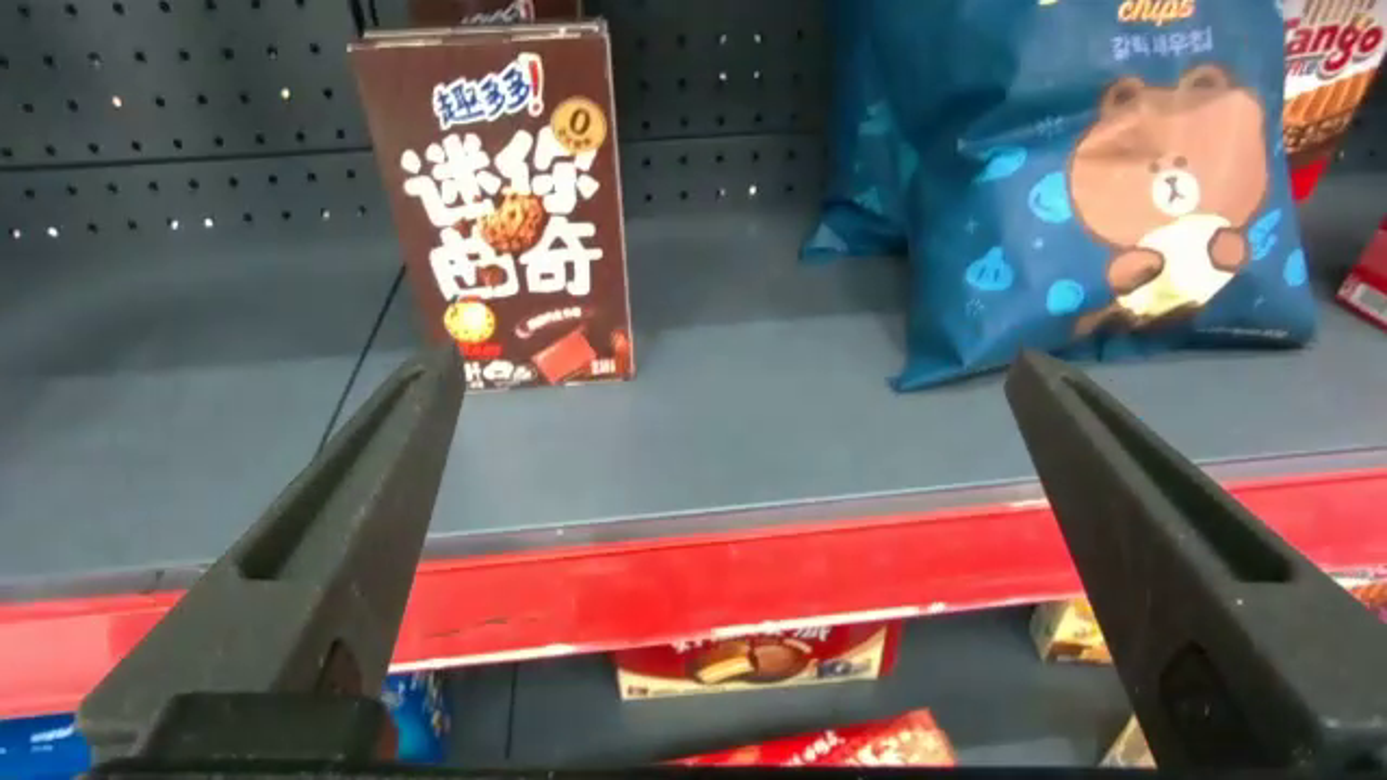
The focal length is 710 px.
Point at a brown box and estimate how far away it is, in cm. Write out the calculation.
Location: (497, 196)
Edge pixels: (394, 213), (621, 196)
Span in pixels = √((621 − 394)² + (213 − 196)²) = 228 px
Physical span ≈ 9.4 cm
Distance from the camera = focal length × physical span ÷ span in pixels = 710 × 9.4 ÷ 228 = 29.3 cm
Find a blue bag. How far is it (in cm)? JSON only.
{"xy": [1084, 176], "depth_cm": 29.7}
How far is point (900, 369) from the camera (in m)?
0.347
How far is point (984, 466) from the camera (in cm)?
28.6
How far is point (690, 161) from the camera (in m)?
0.499
